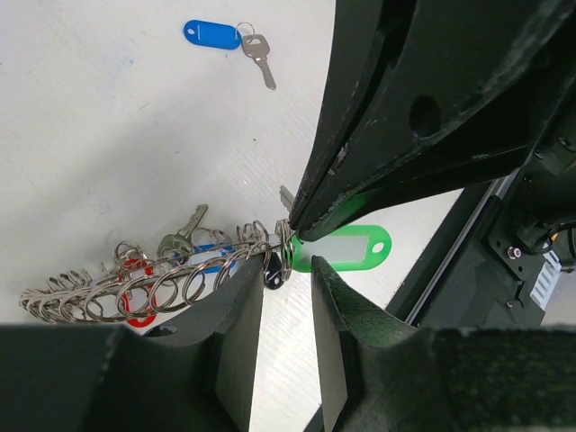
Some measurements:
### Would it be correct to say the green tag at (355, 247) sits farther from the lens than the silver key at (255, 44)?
no

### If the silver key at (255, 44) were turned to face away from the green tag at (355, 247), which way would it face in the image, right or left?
left

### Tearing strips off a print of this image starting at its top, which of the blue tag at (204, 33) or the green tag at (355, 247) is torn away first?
the blue tag

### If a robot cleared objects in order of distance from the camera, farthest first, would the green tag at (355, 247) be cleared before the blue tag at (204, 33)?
no

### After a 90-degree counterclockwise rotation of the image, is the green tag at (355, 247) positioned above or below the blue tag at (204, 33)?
above

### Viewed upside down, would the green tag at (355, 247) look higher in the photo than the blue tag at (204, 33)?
yes

